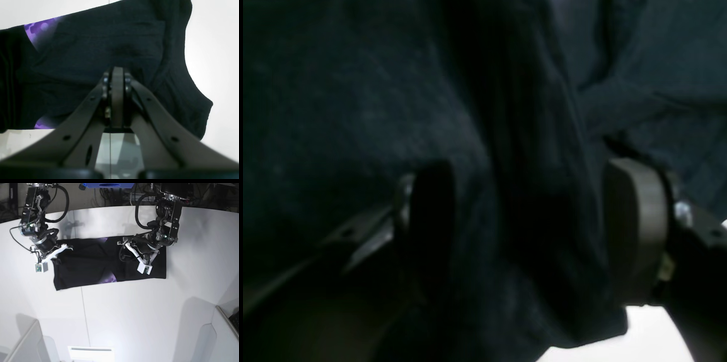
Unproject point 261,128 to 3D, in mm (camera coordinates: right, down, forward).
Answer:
(-65, -16, 111)

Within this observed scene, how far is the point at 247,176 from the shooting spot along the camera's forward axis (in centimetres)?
10.9

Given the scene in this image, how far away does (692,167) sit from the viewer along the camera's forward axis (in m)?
0.174

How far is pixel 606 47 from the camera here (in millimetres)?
168

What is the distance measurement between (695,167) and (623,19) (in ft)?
0.293

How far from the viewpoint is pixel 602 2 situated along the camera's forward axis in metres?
0.169

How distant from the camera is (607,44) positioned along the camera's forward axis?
168 millimetres

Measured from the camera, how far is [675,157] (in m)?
0.166

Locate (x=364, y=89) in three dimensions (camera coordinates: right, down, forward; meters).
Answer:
(-0.039, -0.030, 0.121)

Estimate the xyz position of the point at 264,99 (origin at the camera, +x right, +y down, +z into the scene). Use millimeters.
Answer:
(-64, -24, 112)

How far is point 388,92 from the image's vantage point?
0.406 ft

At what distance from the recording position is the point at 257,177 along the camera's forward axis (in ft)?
0.360

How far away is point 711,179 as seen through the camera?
0.600 feet
